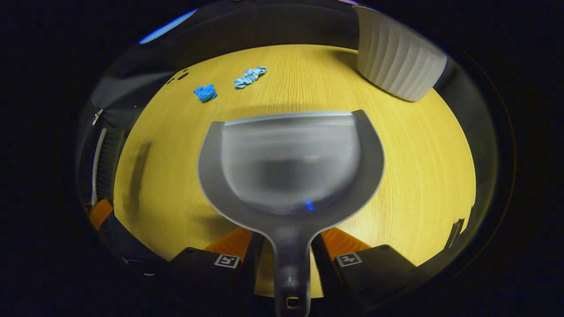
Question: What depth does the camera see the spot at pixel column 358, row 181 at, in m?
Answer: 0.134 meters

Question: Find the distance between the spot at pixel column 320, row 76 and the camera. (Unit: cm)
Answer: 23.1 centimeters

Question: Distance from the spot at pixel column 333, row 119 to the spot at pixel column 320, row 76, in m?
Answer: 0.150 meters

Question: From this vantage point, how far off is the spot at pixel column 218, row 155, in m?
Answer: 0.167 meters

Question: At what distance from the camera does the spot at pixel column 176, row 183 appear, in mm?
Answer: 172 millimeters

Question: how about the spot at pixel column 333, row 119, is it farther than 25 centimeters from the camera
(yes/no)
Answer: no

